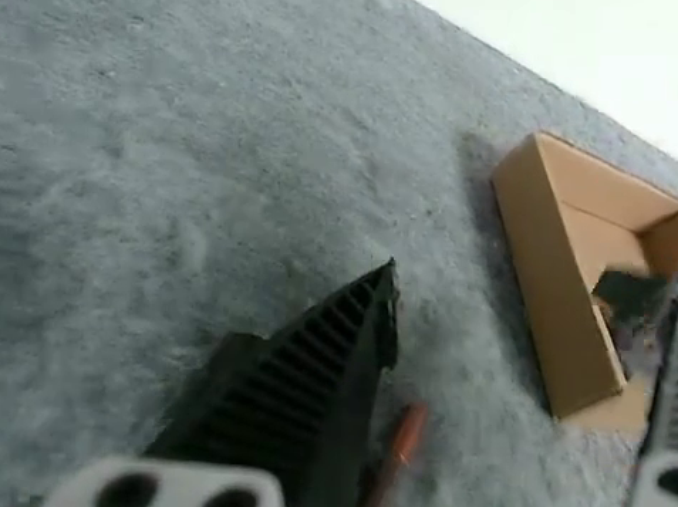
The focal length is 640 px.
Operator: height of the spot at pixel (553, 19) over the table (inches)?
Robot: Its height is 1.7 inches.
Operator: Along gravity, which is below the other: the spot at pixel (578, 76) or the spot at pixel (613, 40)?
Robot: It's the spot at pixel (578, 76).
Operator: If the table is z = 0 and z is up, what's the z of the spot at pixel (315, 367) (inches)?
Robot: It's 4.0 inches up.
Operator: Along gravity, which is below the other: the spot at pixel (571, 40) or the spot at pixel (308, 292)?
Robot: The spot at pixel (308, 292) is lower.
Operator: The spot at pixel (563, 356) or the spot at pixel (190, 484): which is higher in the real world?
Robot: It's the spot at pixel (190, 484).
